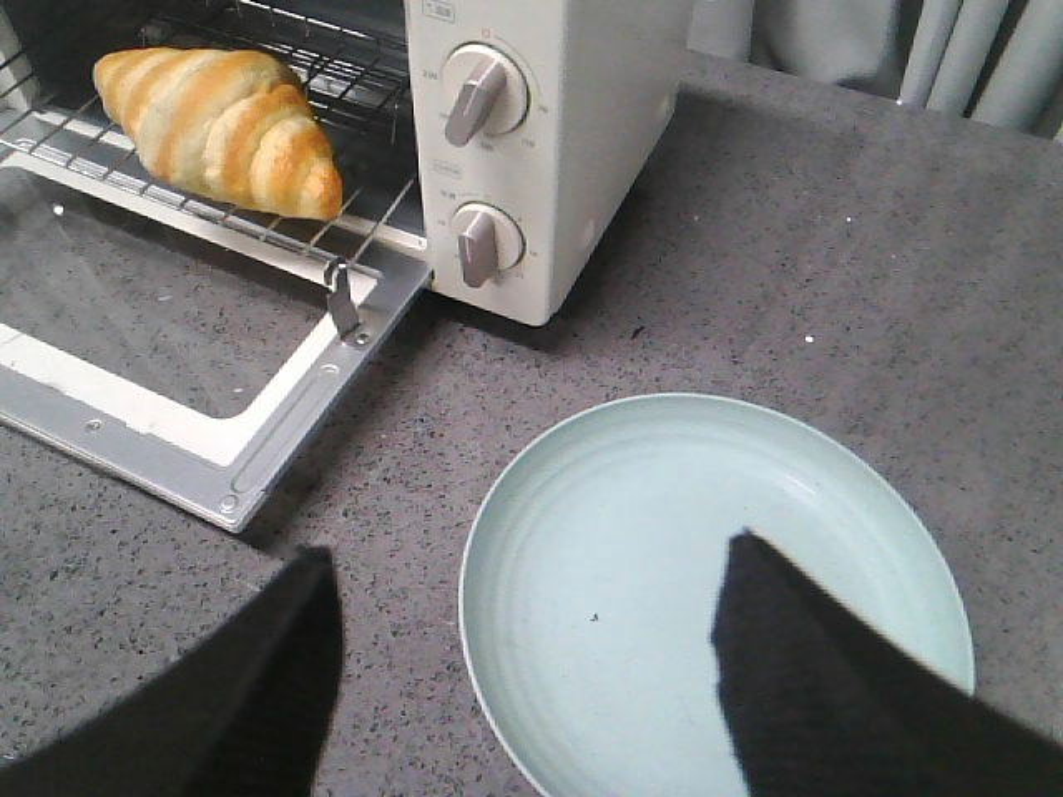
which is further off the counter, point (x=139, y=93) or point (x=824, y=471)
Point (x=139, y=93)
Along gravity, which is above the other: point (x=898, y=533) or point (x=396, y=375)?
Point (x=898, y=533)
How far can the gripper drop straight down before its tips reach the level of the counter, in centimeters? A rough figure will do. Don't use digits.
Twenty-one centimetres
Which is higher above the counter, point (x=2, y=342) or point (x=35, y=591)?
Point (x=2, y=342)
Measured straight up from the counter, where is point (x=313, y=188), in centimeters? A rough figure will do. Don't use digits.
Nine centimetres
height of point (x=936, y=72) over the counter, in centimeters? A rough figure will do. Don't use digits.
Two centimetres
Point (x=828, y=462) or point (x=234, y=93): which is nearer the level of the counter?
Point (x=828, y=462)
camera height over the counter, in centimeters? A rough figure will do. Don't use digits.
Thirty-two centimetres
